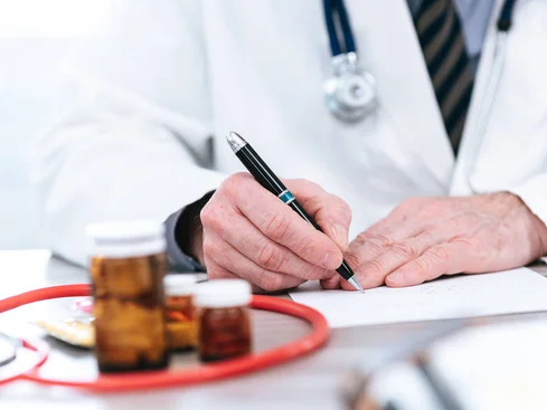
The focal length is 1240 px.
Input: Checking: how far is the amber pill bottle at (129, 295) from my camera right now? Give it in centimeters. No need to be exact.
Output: roughly 64 cm
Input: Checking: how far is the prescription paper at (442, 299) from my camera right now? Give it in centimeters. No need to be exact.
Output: roughly 82 cm
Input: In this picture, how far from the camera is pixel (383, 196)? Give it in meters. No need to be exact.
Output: roughly 1.17 m
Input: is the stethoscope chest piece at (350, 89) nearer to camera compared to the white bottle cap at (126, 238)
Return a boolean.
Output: false
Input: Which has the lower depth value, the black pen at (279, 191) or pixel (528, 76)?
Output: the black pen at (279, 191)
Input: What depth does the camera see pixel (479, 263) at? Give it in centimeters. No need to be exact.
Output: roughly 92 cm
